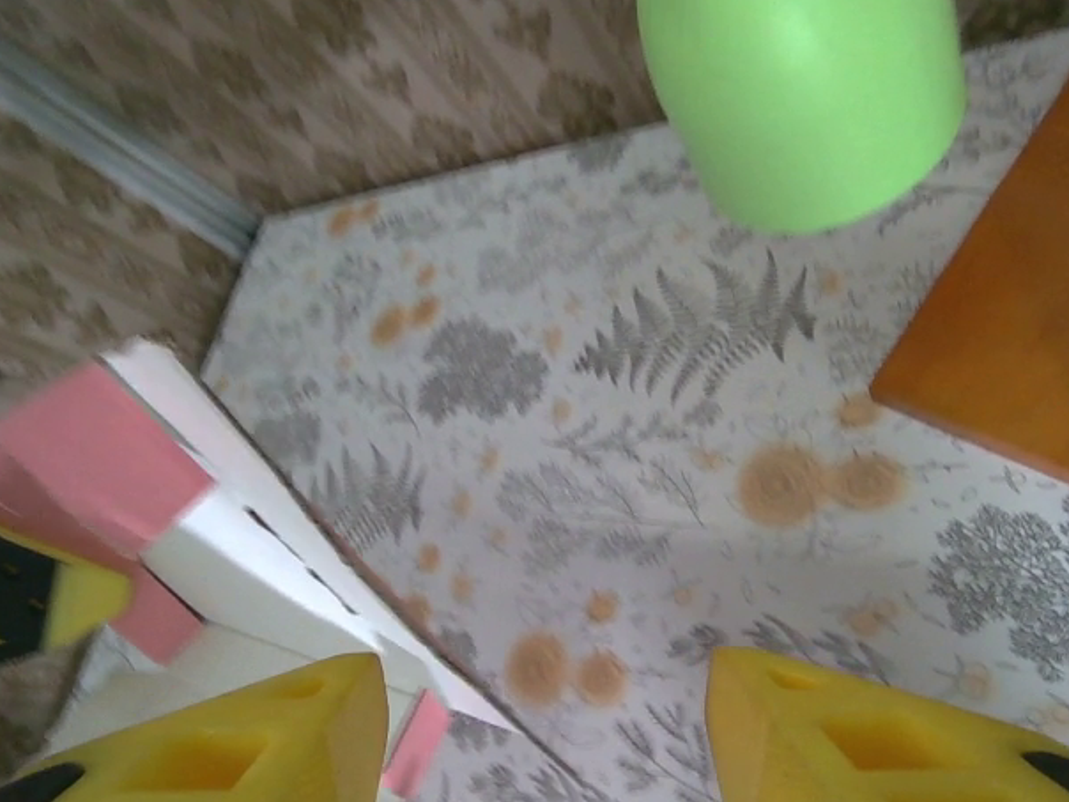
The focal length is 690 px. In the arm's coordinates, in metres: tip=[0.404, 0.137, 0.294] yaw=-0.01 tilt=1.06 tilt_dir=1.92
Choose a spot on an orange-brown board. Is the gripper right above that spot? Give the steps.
Orange-brown board: pixel (1011, 331)
Going straight down, the gripper lands at: (885, 764)
Gap right in the image ≈ 0.101 m
Gap up in the image ≈ 0.173 m
Image right, in the arm's axes = (cos(yaw), sin(yaw)) = (cos(-0.01), sin(-0.01)) = (1.000, -0.010)
Image up, in the arm's axes = (-sin(yaw), cos(yaw)) = (0.010, 1.000)
Move = gap right × image right + gap up × image up = 0.101 × (1.000, -0.010) + 0.173 × (0.010, 1.000) = (0.103, 0.172) m
Target = tip + move = (0.404, 0.137) + (0.103, 0.172) = (0.507, 0.309) m
Distance to move = √(0.103² + 0.172²) = 0.200 m
Lined up (within 0.02 m)? 0.200 ≥ 0.02, so no
